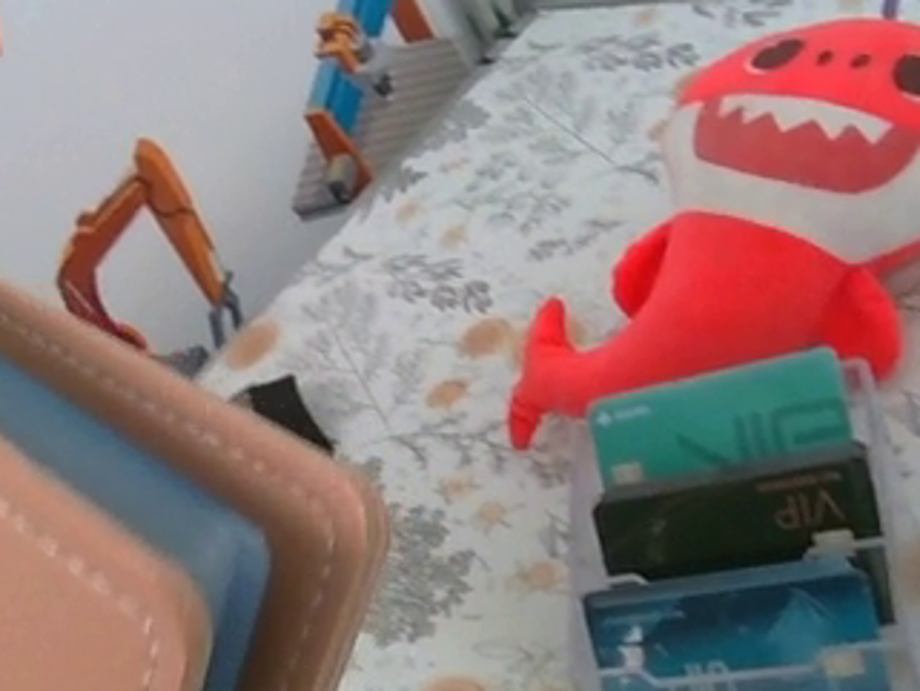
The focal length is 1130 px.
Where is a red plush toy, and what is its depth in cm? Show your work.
Pixel: (832, 150)
Endpoints: (678, 207), (899, 352)
Size in the image = sqrt((899 - 678)^2 + (352 - 207)^2) = 264 px
Real size: about 10.1 cm
Depth = focal length * real size / size in the image = 1130 * 10.1 / 264 = 43.2 cm
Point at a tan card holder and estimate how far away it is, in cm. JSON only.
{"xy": [15, 652], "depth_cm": 9.1}
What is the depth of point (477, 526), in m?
0.51
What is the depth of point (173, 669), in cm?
8.0
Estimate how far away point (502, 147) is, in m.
0.71
